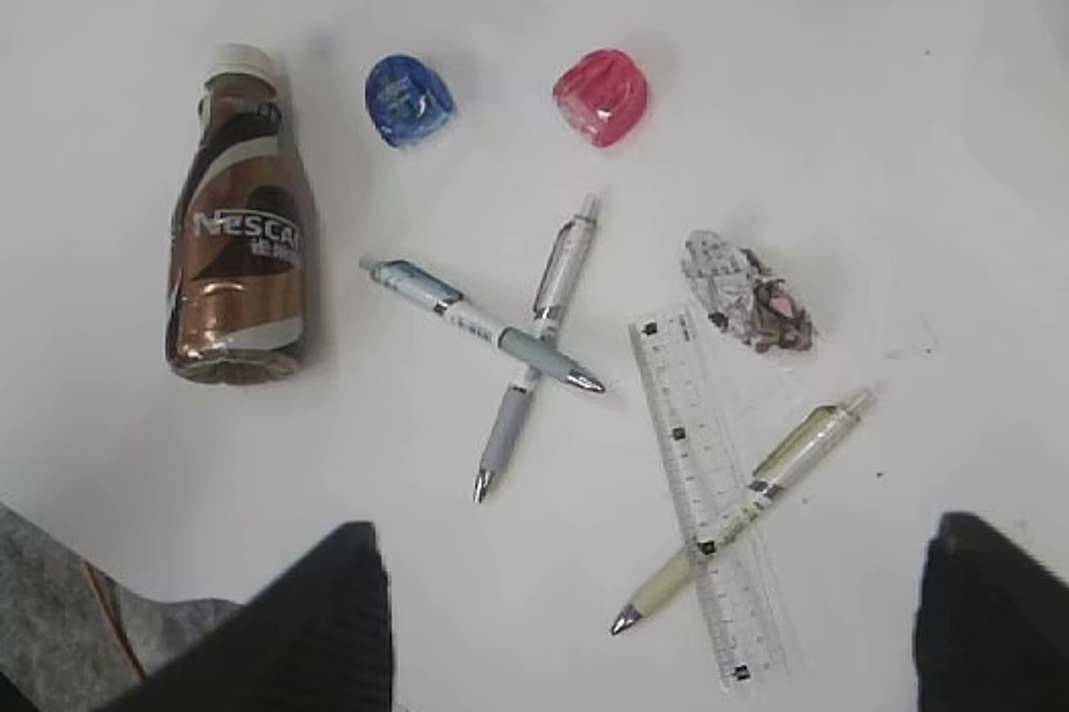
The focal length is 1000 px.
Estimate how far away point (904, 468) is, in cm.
41.2
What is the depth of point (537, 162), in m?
0.481
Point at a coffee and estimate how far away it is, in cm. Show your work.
Position in the image: (237, 239)
Opposite edges: (242, 45), (242, 384)
Size in the image = 384 - 45 = 339 px
Physical size ≈ 17.1 cm
Distance from the camera = focal length × physical size / size in the image = 1000 × 17.1 / 339 = 50.4 cm
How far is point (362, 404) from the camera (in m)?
0.487
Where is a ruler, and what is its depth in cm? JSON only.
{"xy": [704, 490], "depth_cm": 42.8}
